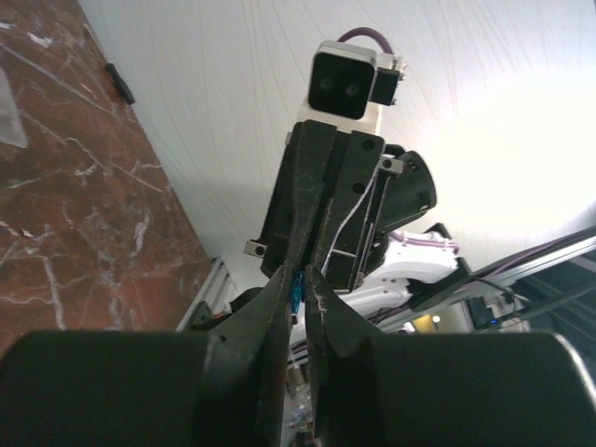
Of the spot at (97, 178) and the spot at (49, 222), nearest the camera position is the spot at (49, 222).
From where the picture was taken, the spot at (426, 136) is about 0.760 m away.
The estimated depth of the spot at (509, 41) from the camera is 0.707 m.
From the viewpoint of this photo, the spot at (480, 47) is 0.709 m away.
The depth of the spot at (557, 34) is 0.708 m.
The range from the camera to the spot at (463, 186) is 0.799 m.
